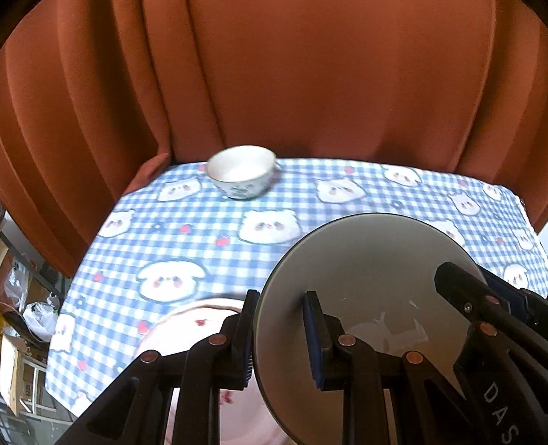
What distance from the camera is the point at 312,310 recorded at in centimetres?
9.5

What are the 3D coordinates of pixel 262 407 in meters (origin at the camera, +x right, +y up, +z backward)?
(-0.013, -0.188, -0.174)

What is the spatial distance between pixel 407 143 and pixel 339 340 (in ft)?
1.731

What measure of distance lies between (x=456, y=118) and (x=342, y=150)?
0.305 m

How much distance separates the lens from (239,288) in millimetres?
298

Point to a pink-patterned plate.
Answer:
(190, 323)

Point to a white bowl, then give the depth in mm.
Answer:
(241, 172), 436 mm

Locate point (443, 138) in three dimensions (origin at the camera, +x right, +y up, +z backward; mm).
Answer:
(402, 211, -407)

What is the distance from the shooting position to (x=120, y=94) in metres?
0.394

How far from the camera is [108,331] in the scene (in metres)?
0.245

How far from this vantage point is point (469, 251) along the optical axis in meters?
0.315

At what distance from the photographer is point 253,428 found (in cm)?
15.3

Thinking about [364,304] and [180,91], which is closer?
[364,304]

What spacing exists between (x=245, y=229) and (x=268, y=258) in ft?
0.232

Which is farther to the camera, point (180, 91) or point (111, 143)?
point (111, 143)

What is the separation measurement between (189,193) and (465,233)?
0.585 metres

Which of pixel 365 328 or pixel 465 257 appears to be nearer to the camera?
pixel 465 257

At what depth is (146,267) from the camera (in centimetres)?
32.7

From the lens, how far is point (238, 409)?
0.171 metres
